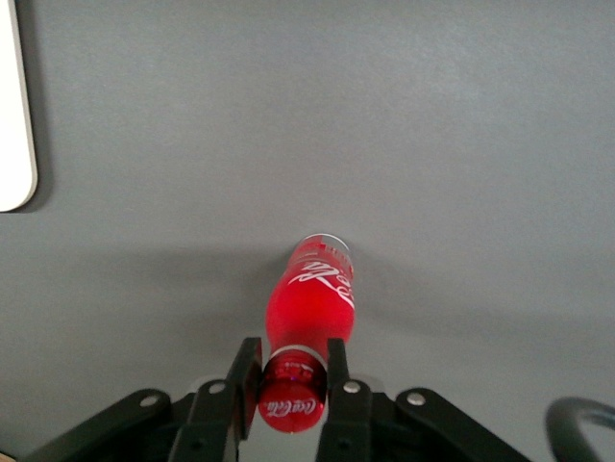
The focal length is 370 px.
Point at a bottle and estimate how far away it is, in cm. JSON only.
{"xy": [310, 303], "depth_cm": 18.2}
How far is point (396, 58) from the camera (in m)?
0.291
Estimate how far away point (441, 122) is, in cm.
29.7
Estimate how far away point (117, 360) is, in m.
0.352
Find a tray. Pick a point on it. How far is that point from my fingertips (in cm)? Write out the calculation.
Where the fingertips would meet: pixel (288, 358), depth ≈ 15.5 cm
Tray: pixel (12, 144), depth ≈ 31.7 cm
Ahead = object depth - fingertip depth = 31.7 - 15.5 = 16.2 cm
Right of the fingertips ≈ -25.0 cm
Down from the fingertips ≈ -12.8 cm
Total distance = √(ahead² + right² + down²) = √(16.2² + (-25.0)² + (-12.8)²) = 32.4 cm
